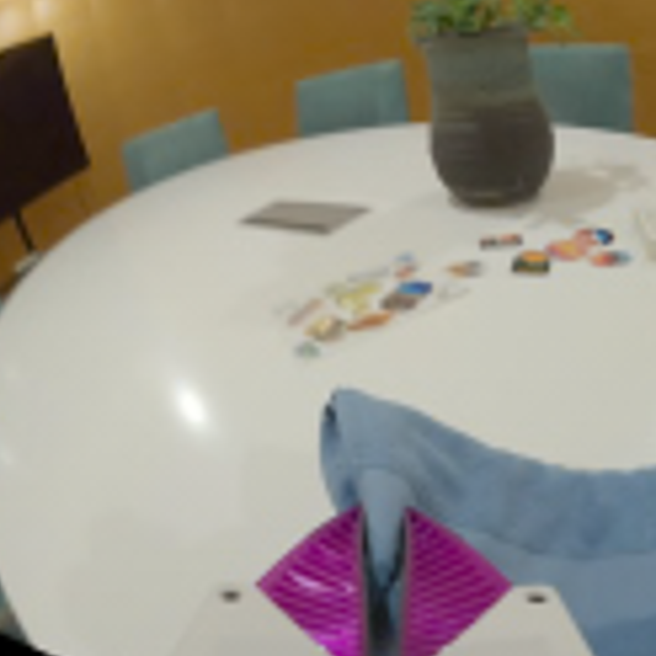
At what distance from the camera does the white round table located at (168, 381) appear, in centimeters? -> approx. 54.2 centimeters
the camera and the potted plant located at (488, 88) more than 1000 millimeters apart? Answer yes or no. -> no
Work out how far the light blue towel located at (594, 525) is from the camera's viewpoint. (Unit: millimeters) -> approx. 219 millimeters
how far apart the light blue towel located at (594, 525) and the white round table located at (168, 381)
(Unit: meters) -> approx. 0.476 meters
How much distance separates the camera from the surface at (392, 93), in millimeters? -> approx. 1641 millimeters
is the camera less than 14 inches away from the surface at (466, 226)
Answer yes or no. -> no
